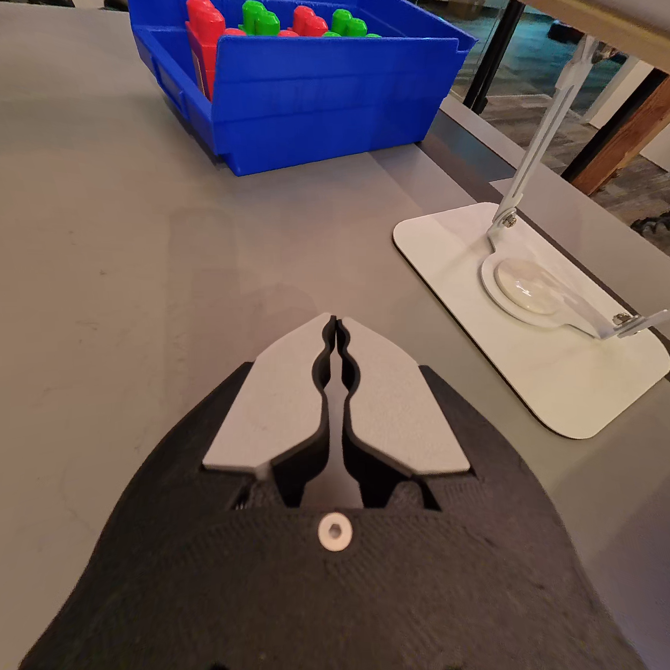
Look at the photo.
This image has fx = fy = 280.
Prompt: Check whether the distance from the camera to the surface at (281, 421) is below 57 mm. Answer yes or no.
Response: no

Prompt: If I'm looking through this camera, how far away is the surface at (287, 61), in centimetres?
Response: 21.4 cm from the camera.

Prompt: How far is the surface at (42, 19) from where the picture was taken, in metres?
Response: The depth is 0.377 m.

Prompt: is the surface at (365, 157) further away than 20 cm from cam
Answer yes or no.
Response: yes

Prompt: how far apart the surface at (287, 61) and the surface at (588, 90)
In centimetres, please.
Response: That's roughly 529.2 cm.

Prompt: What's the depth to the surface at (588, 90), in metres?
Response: Close to 3.443 m.

